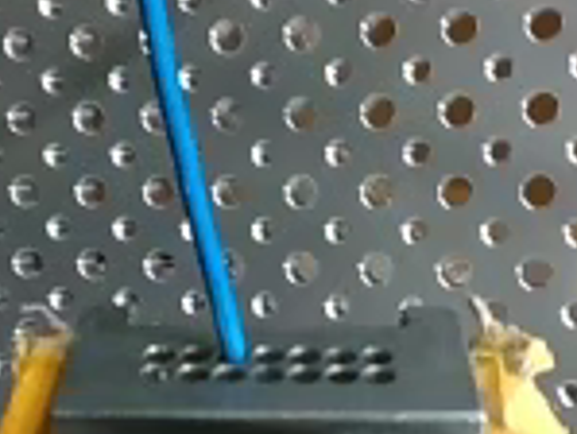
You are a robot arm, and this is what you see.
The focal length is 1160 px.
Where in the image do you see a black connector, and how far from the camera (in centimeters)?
(261,393), 11 centimetres
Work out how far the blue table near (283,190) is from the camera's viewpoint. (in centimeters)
Not found
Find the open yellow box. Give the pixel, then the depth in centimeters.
Not in this picture
